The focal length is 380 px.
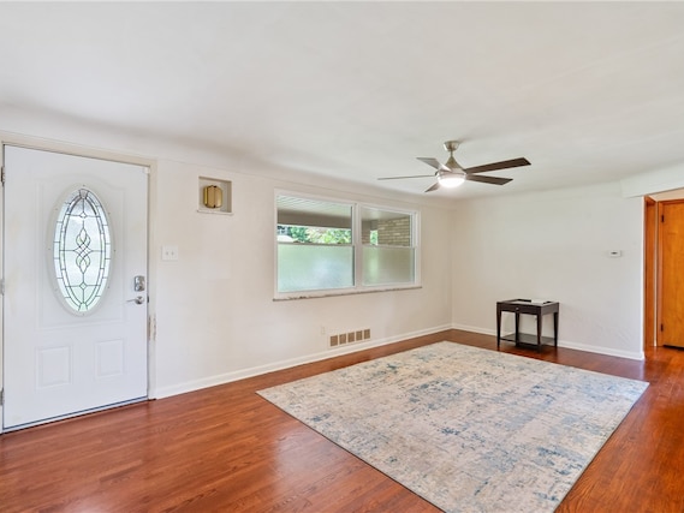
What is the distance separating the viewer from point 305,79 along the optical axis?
2.24 meters

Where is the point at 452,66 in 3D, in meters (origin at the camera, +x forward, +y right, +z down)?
(2.07, 0.61, -1.05)

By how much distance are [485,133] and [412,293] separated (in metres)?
3.43

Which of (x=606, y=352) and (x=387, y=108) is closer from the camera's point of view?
(x=387, y=108)

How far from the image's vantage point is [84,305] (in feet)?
10.3

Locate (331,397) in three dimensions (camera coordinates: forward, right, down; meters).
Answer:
(3.50, -0.10, 1.31)

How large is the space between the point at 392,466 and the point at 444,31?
8.01 ft

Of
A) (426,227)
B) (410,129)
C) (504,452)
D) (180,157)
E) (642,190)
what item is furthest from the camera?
(426,227)

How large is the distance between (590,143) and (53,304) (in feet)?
15.5

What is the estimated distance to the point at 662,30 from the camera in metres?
1.70

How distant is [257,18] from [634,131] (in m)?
3.06

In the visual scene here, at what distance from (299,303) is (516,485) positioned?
3.04 m

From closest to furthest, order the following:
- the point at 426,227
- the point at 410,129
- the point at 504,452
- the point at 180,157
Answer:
the point at 504,452, the point at 410,129, the point at 180,157, the point at 426,227

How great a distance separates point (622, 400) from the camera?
10.9ft

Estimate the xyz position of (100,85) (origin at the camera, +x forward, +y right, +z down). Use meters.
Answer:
(2.34, -1.47, -1.04)

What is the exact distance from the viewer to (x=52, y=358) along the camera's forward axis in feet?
9.92

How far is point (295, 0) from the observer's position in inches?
61.2

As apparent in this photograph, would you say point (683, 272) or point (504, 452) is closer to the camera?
point (504, 452)

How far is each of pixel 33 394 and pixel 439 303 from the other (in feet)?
18.0

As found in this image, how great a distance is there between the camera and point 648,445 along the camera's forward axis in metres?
2.55

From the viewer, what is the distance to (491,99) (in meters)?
2.46

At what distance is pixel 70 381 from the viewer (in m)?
3.10

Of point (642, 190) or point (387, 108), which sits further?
point (642, 190)
